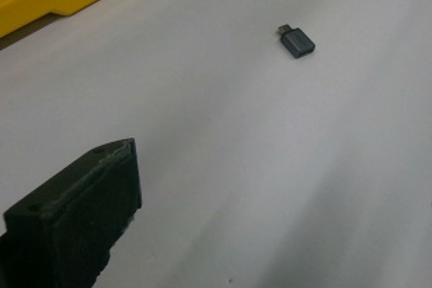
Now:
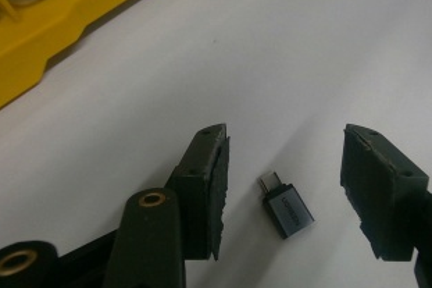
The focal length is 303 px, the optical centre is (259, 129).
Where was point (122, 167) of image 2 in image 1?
[188, 24]
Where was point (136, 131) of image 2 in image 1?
[194, 7]
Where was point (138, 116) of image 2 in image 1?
[194, 0]
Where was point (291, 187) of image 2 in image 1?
[298, 29]
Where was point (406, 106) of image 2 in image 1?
out of view
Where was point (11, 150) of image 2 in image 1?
[116, 16]
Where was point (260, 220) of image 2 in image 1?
[280, 50]
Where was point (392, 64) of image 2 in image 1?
out of view
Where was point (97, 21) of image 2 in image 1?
out of view
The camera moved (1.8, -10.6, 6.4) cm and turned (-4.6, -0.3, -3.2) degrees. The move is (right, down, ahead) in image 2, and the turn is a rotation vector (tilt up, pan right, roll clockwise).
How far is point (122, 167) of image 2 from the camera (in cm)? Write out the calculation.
In image 1: (188, 24)
Lens distortion: small
With the camera's turn undone = (188, 24) rotated by (4.6, 0.3, 3.2) degrees = (194, -8)
Shift in y = -8 - 167 = -175 px
Pixels from centre = -8 - 129 = -137 px
Depth = (focal length · move down - pixels from centre · move ahead) / shift = (303 · (-10.6) - (-137) · 6.4) / (-175) = (-3211.8 - (-876.8)) / (-175) = -2335 / (-175) = 13.3 cm
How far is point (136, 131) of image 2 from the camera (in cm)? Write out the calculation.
In image 1: (194, 7)
Lens distortion: small
With the camera's turn undone = (194, 7) rotated by (4.6, 0.3, 3.2) degrees = (201, -26)
Shift in y = -26 - 131 = -157 px
Pixels from centre = -26 - 129 = -155 px
Depth = (focal length · move down - pixels from centre · move ahead) / shift = (303 · (-10.6) - (-155) · 6.4) / (-157) = (-3211.8 - (-992)) / (-157) = -2219.8 / (-157) = 14.1 cm
